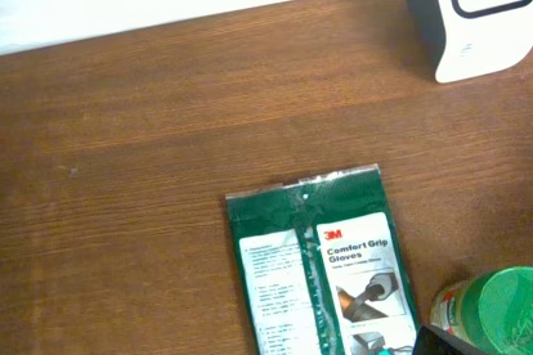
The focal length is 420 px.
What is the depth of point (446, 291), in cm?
33.6
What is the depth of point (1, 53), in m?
0.498
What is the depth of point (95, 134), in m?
0.445
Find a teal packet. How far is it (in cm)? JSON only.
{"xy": [331, 310], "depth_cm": 34.6}
